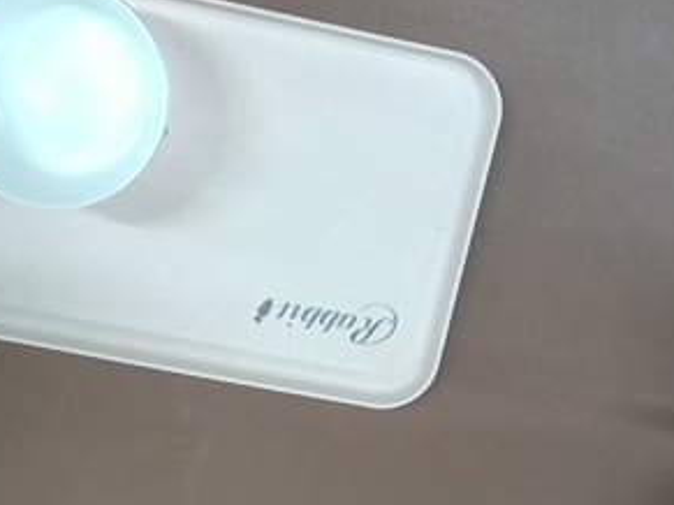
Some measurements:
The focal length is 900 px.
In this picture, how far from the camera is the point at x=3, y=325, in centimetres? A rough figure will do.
54
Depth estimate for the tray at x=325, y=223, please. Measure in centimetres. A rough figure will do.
54
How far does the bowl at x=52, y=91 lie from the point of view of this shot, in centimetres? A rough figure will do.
49
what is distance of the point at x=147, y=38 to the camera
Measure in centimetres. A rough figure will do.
45
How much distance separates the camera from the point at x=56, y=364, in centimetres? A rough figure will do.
55
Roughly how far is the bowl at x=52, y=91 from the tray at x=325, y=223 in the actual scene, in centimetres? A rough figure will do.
17
